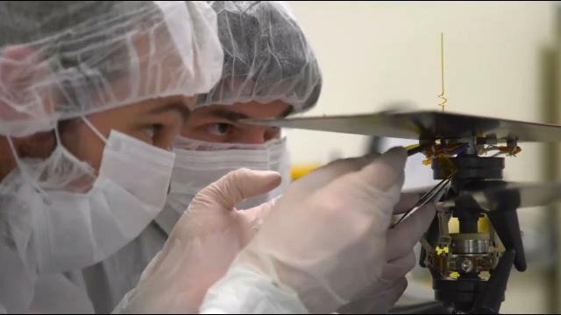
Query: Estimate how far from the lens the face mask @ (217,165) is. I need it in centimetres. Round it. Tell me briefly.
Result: 87 cm.
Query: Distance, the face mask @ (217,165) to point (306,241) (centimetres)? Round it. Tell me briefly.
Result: Around 31 cm.
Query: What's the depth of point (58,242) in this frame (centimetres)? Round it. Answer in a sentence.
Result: Its depth is about 66 cm.
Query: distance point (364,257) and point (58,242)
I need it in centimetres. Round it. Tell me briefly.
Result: Estimated: 26 cm.
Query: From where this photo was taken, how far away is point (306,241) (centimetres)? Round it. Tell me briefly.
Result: About 58 cm from the camera.
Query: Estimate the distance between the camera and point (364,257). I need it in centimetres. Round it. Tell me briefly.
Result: Around 59 cm.
